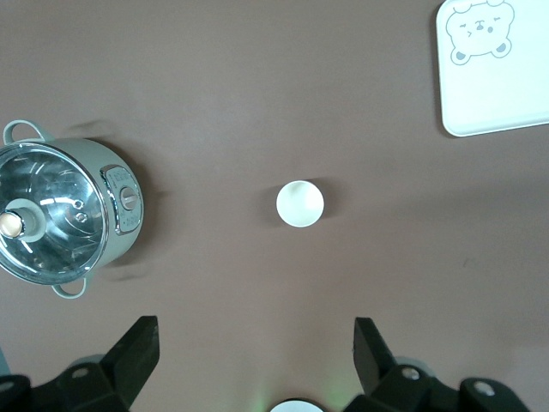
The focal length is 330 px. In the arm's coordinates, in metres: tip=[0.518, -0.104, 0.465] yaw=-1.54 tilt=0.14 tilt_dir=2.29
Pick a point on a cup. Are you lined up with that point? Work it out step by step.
Cup: at (300, 201)
Spot straight below the gripper: (297, 203)
Offset right in the image ≈ 0.004 m
Offset up in the image ≈ 0.004 m
Image right, in the arm's axes = (cos(yaw), sin(yaw)) = (cos(-1.54), sin(-1.54)) = (0.031, -1.000)
Image up, in the arm's axes = (-sin(yaw), cos(yaw)) = (1.000, 0.031)
Move = offset right · image right + offset up · image up = 0.004 · (0.031, -1.000) + 0.004 · (1.000, 0.031) = (0.004, -0.004) m
New position = tip + move = (0.518, -0.104) + (0.004, -0.004) = (0.522, -0.108) m
Length of the move = √(0.004² + (-0.004)²) = 0.006 m
Lined up (within 0.02 m)? 0.006 < 0.02, so yes
